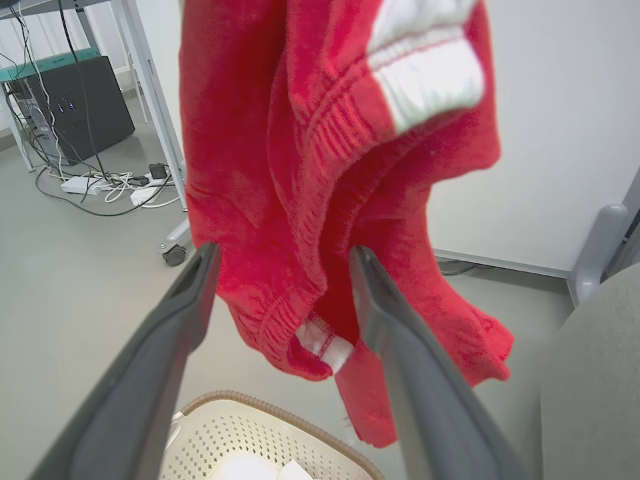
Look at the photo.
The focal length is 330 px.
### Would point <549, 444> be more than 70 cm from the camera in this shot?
Nope

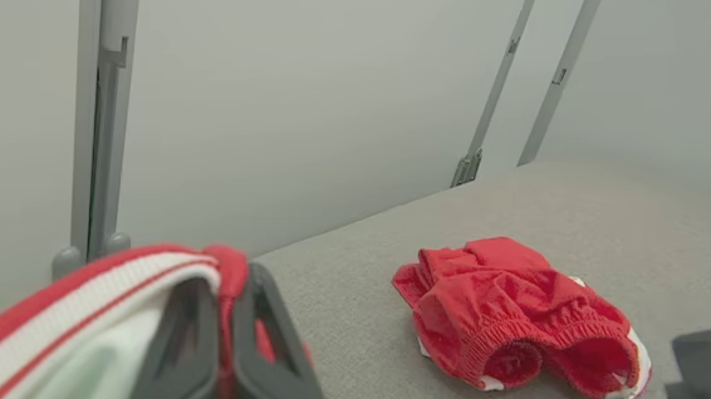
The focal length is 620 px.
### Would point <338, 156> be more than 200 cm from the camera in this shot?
Nope

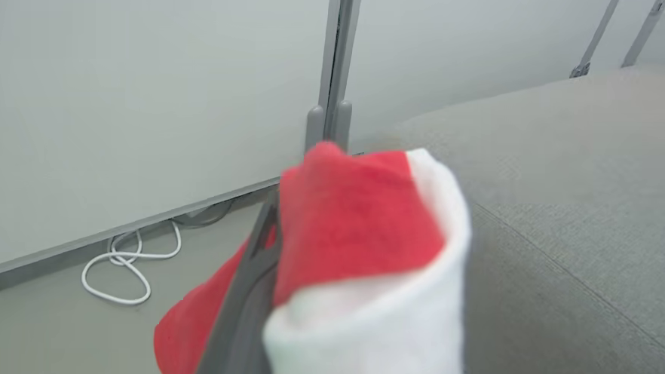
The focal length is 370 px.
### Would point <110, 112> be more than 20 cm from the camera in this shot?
Yep

